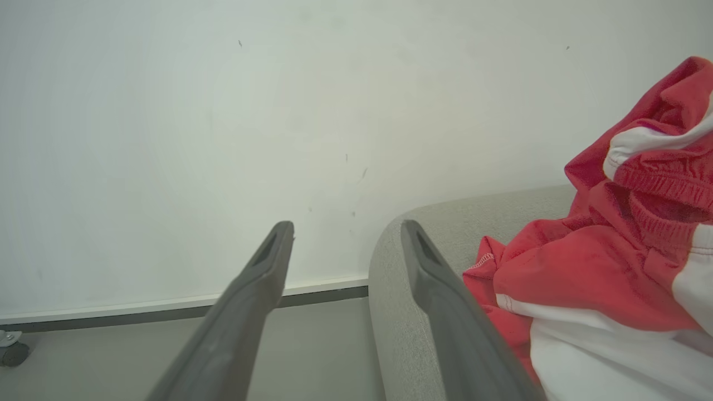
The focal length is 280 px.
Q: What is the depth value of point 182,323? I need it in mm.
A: 735 mm
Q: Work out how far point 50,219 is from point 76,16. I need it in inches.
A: 17.1 in
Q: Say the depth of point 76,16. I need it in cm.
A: 39.2 cm
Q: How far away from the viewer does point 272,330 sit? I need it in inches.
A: 27.1 in
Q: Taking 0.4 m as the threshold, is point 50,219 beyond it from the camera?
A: yep
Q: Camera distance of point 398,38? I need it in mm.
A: 432 mm
